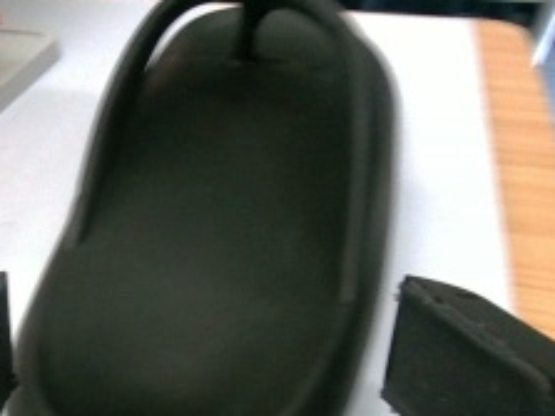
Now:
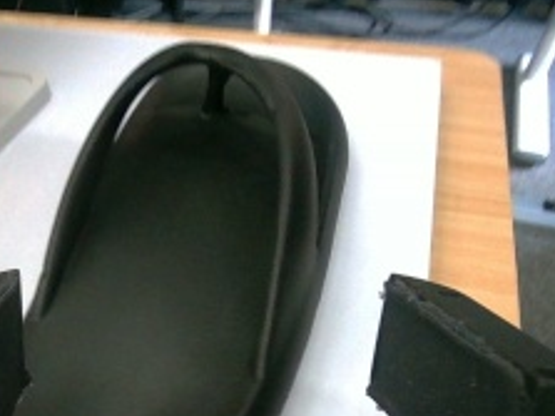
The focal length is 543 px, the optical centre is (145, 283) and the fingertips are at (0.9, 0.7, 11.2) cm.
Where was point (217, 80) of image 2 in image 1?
[249, 27]
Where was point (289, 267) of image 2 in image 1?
[368, 190]
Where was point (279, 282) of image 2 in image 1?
[362, 200]
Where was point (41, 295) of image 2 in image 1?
[75, 222]
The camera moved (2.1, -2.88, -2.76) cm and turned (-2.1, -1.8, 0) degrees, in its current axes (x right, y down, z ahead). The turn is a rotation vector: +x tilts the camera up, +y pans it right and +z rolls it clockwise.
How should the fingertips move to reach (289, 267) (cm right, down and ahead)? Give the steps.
In image 1: (368, 190)
Lens distortion: small
With the camera's turn undone = (368, 190) rotated by (2.1, 1.8, 0) degrees = (390, 168)
Disparity in x = 390 - 289 = 101 px
Pixels from centre = 390 - 145 = 245 px
Depth = (focal length × move right - pixels from centre × move ahead) / disparity = (543 × 2.1 - 245 × (-2.76)) / 101 = (1140.3 - (-676.2)) / 101 = 1816.5 / 101 = 18.0 cm
Right of the camera = (x - centre x) × depth / focal length = (289 - 145) × 18.0 / 543 = 4.8 cm
Down from the camera = (y - centre y) × depth / focal length = (267 - 283) × 18.0 / 543 = -0.5 cm
From the fingertips = (right, down, depth) - fingertips = (4.8, -0.5, 18.0) - (0.9, 0.7, 11.2) = (3.9, -1.2, 6.8) cm
Between the fingers? no
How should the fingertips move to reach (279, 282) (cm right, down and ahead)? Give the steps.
In image 1: (362, 200)
Lens distortion: small
With the camera's turn undone = (362, 200) rotated by (2.1, 1.8, 0) degrees = (384, 178)
Disparity in x = 384 - 279 = 105 px
Pixels from centre = 384 - 145 = 239 px
Depth = (focal length × move right - pixels from centre × move ahead) / disparity = (543 × 2.1 - 239 × (-2.76)) / 105 = (1140.3 - (-659.64)) / 105 = 1799.94 / 105 = 17.1 cm
Right of the camera = (x - centre x) × depth / focal length = (279 - 145) × 17.1 / 543 = 4.2 cm
Down from the camera = (y - centre y) × depth / focal length = (282 - 283) × 17.1 / 543 = 0.0 cm
From the fingertips = (right, down, depth) - fingertips = (4.2, 0.0, 17.1) - (0.9, 0.7, 11.2) = (3.3, -0.7, 5.9) cm
Between the fingers? no
